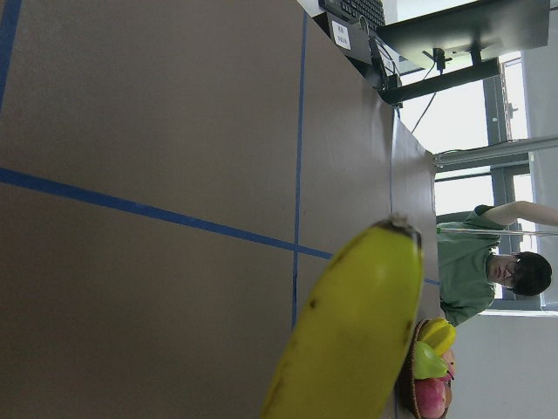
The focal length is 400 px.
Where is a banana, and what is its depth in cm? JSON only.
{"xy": [345, 351], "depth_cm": 11.0}
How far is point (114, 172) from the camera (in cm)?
35.4
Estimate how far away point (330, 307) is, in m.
0.116
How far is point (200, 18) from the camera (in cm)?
45.9
